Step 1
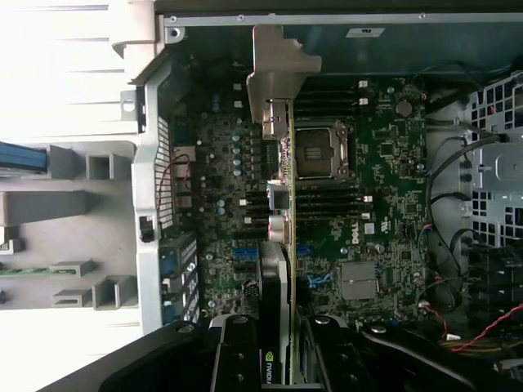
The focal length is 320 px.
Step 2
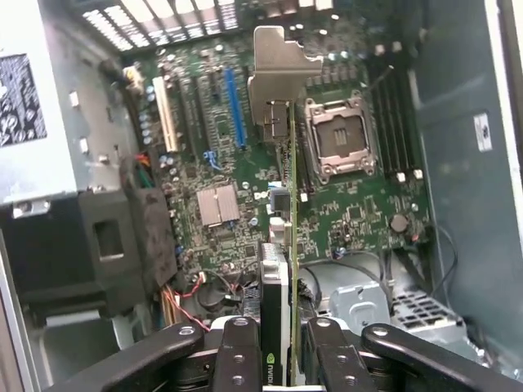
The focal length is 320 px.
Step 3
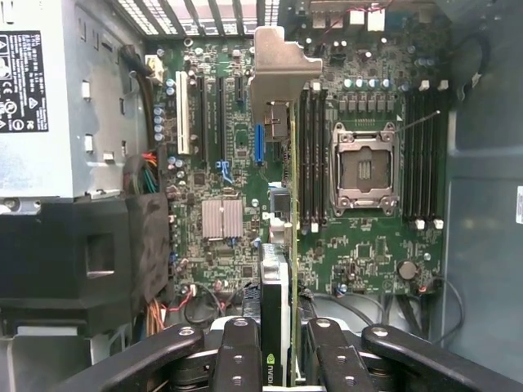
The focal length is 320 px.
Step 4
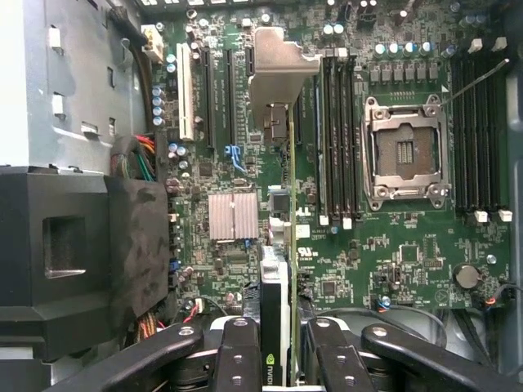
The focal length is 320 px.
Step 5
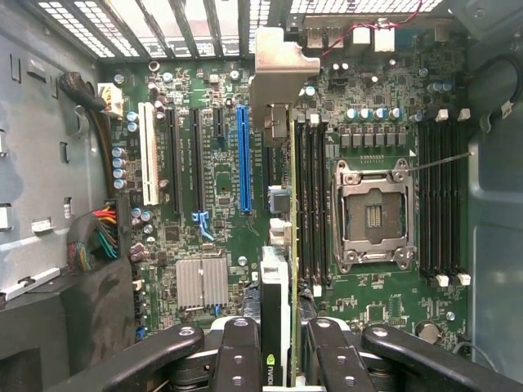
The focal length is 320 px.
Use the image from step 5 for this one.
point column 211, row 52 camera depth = 26.7 cm
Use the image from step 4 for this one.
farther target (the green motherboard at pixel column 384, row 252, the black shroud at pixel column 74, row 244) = the green motherboard
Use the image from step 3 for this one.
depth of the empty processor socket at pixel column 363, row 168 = 35.4 cm
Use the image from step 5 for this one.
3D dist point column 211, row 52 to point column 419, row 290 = 28.4 cm
